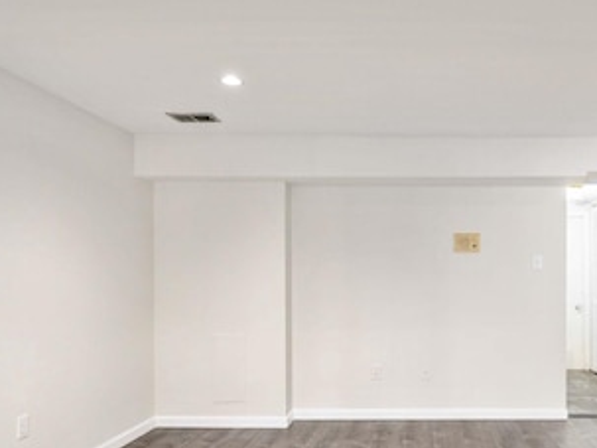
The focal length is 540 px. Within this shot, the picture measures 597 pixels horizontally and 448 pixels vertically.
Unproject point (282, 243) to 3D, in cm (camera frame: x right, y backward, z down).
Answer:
(-10, -483, 18)

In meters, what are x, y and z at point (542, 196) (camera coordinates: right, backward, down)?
(2.21, -4.53, -0.26)

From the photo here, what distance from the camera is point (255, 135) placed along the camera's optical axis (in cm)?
460

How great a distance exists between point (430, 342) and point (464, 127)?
1.97 metres

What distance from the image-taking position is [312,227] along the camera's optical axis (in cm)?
501

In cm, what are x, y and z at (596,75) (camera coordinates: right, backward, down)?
(165, -274, -83)

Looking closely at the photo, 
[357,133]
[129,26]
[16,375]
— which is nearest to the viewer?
[129,26]

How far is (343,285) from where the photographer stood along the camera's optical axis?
4.91m

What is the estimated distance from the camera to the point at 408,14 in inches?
88.0

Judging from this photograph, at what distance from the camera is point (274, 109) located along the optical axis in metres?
3.80

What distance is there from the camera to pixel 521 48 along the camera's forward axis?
247cm

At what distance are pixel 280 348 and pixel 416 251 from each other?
1.47m

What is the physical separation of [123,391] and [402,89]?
124 inches

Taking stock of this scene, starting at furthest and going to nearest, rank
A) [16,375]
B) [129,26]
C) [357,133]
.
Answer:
[357,133], [16,375], [129,26]

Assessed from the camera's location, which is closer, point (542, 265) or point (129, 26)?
point (129, 26)

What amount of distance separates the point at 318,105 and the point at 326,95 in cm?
22

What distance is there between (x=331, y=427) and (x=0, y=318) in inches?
101

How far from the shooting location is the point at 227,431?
4.70 meters

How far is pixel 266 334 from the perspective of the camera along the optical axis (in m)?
4.79

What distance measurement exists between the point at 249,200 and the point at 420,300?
176 cm

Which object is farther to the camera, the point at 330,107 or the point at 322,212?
the point at 322,212

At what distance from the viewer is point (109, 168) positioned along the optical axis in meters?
4.43

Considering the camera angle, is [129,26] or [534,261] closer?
[129,26]
